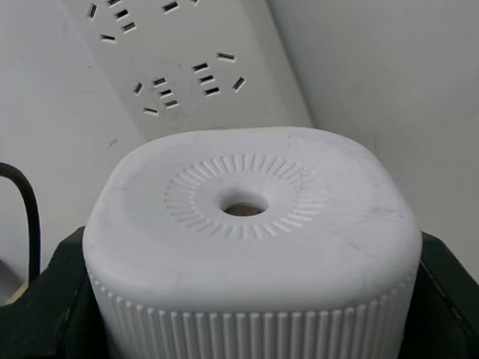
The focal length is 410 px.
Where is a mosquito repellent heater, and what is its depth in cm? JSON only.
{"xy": [252, 255], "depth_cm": 6.1}
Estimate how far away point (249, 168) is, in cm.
8.6
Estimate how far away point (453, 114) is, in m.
0.174
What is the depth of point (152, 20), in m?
0.180
